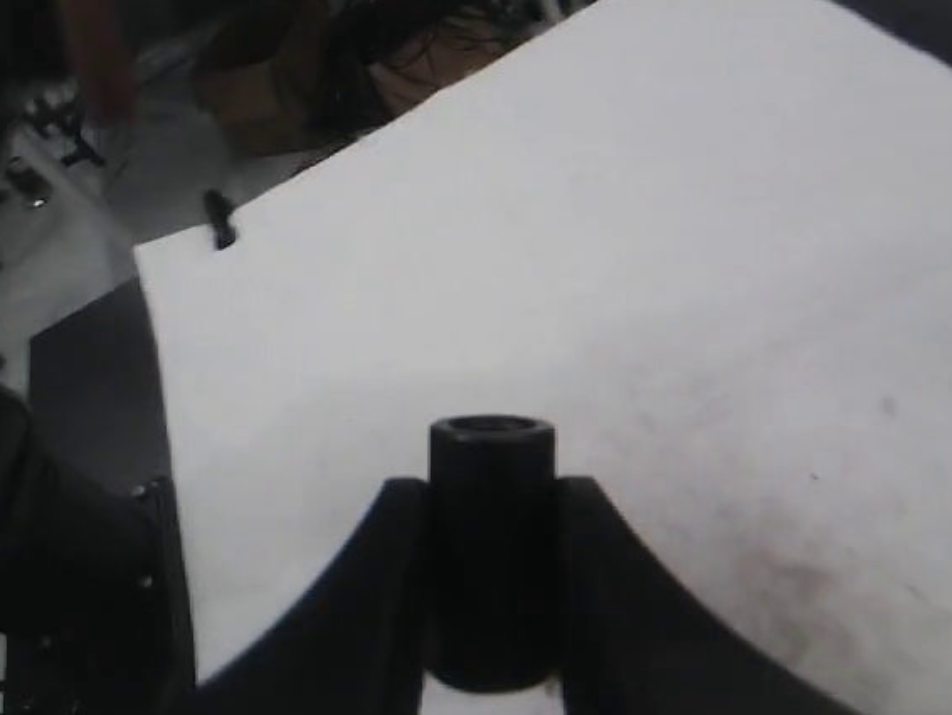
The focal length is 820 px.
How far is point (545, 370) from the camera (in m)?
0.511
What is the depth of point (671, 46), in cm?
66.6
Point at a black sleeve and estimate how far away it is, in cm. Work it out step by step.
Pixel: (491, 461)
Endpoints: (493, 416), (493, 692)
Span in the image = 692 - 416 = 276 px
True span: about 3.5 cm
Depth = focal length * true span / span in the image = 820 * 3.5 / 276 = 10.4 cm
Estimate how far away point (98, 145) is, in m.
2.556
